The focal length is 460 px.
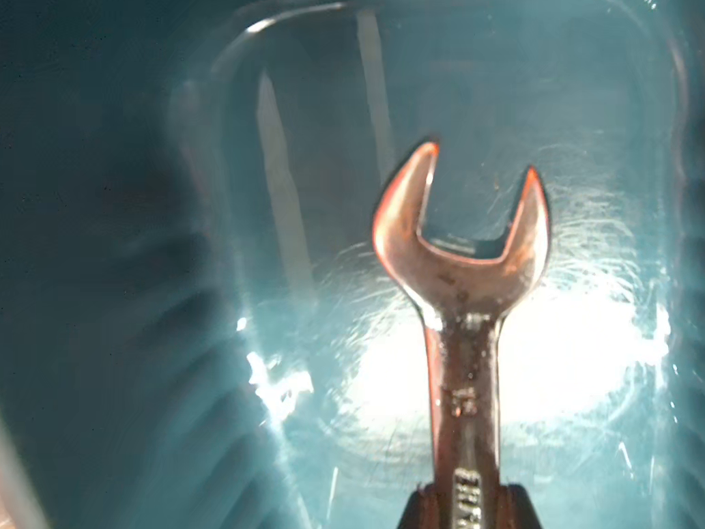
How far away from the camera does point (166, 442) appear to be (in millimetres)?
128

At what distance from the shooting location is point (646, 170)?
0.373 feet

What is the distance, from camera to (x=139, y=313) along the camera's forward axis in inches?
4.86

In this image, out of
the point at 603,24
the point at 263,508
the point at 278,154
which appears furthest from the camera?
the point at 263,508

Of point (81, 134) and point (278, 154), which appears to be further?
point (278, 154)

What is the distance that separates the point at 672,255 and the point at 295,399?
4.95 inches

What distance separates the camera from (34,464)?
10.2 cm

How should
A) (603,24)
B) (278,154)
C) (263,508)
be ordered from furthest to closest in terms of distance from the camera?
1. (263,508)
2. (278,154)
3. (603,24)

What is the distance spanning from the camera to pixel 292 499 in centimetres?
17.1

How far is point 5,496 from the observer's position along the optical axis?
0.340 ft

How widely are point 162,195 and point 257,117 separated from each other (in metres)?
0.03

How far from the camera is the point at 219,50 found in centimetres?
12.9

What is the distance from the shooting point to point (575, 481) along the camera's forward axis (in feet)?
0.49

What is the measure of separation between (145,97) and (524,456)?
148 mm

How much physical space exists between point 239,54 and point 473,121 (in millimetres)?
63

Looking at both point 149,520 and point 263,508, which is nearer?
point 149,520

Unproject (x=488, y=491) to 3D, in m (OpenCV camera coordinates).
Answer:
(0.025, 0.039, 0.083)

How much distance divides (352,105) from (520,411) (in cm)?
10.4

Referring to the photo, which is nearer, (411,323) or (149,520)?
(149,520)

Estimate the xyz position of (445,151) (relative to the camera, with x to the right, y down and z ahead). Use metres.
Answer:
(0.027, -0.030, 0.126)

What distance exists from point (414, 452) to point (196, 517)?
0.06 meters

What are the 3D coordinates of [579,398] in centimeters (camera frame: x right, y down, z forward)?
(7.5, 4.2, 14.0)

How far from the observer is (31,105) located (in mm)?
98
